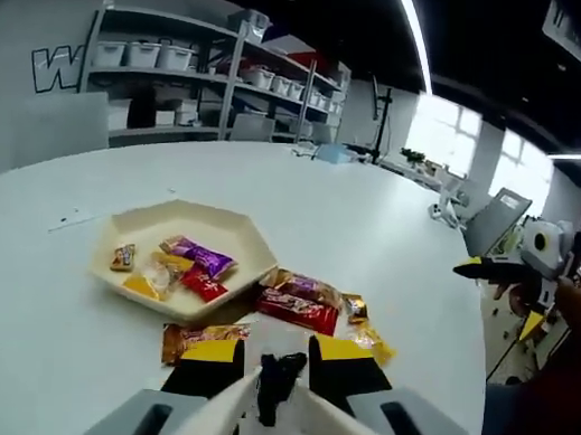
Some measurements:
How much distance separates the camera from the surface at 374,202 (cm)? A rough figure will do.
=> Approx. 68 cm.
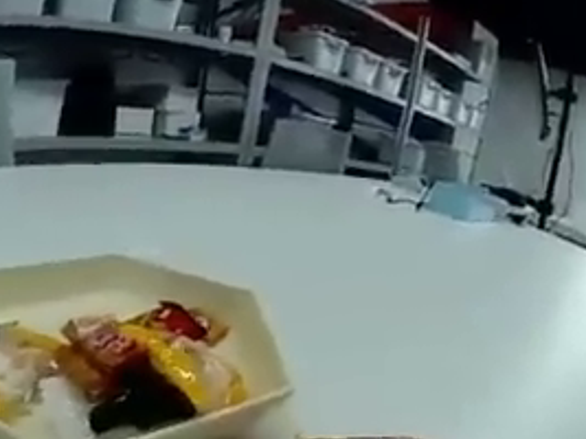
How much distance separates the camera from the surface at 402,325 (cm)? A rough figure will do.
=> Approx. 39 cm.
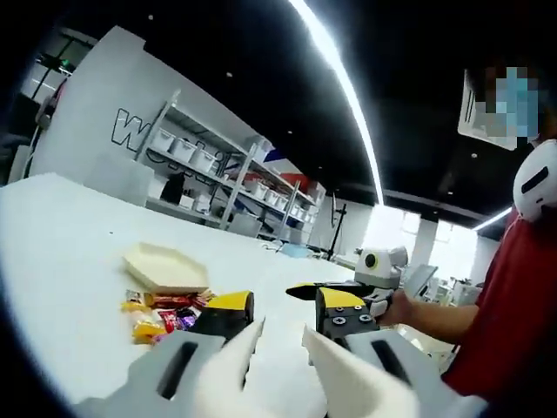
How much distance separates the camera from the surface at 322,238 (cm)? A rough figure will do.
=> Approx. 538 cm.
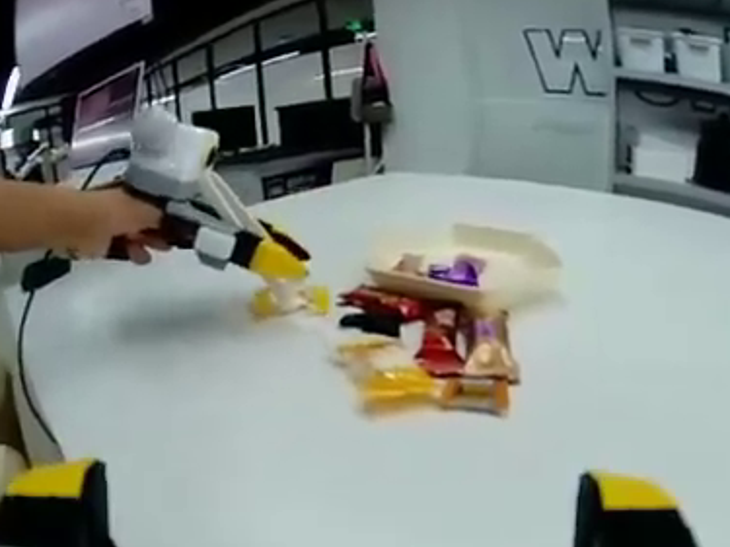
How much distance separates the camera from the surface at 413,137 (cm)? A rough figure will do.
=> Approx. 256 cm.
